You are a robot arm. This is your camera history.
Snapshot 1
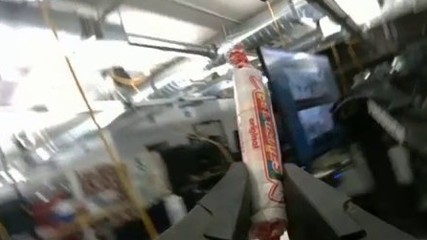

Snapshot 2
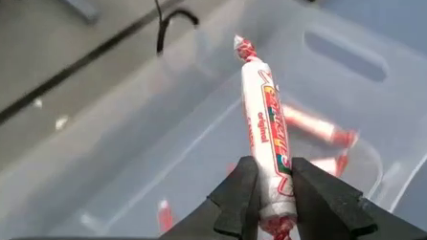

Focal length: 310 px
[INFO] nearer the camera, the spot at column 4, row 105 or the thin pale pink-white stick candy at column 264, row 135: thin pale pink-white stick candy at column 264, row 135
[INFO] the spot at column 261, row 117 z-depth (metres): 0.11
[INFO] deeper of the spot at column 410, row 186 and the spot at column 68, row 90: spot at column 68, row 90
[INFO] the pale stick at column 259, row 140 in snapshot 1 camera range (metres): 0.10
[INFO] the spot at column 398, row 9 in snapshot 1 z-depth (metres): 3.61
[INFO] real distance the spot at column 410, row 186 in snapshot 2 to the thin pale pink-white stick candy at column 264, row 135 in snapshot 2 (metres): 0.15
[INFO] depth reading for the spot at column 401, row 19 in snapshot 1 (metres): 3.60
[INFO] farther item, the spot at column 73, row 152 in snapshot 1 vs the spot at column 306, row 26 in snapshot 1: spot at column 306, row 26 in snapshot 1
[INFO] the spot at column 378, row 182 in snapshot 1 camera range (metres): 0.49
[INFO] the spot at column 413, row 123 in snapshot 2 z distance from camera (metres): 0.21
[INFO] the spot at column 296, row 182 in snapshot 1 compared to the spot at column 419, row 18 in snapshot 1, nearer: spot at column 296, row 182 in snapshot 1
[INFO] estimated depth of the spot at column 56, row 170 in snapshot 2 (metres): 0.16
